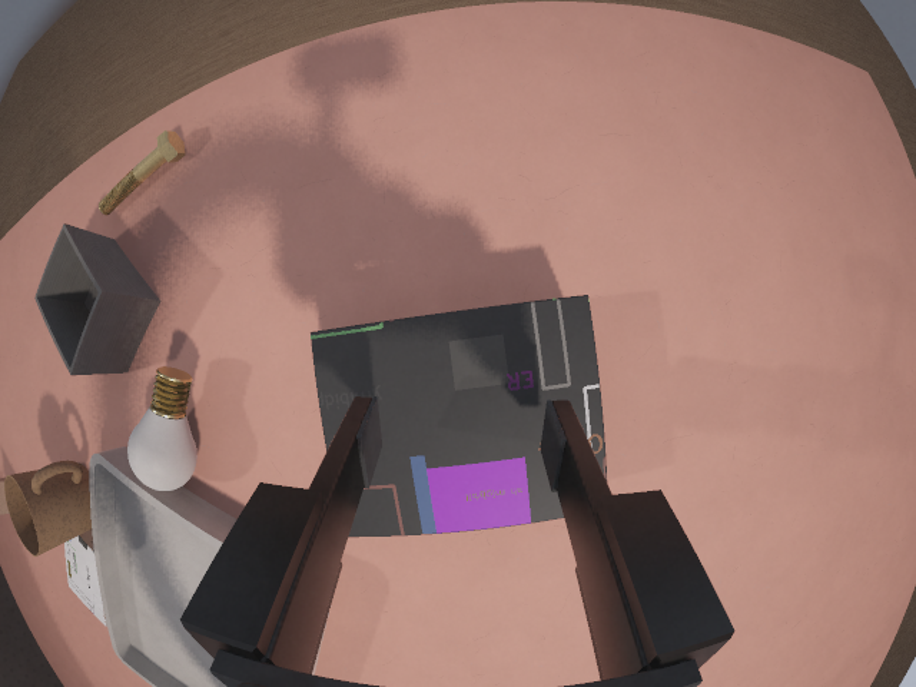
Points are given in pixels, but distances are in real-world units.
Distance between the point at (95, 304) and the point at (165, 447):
4.0 in
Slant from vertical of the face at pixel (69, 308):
1°
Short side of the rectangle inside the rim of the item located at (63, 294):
2.4 in
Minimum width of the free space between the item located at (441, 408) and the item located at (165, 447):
3.9 in
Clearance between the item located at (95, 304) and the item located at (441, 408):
6.0 in
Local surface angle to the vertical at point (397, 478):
90°
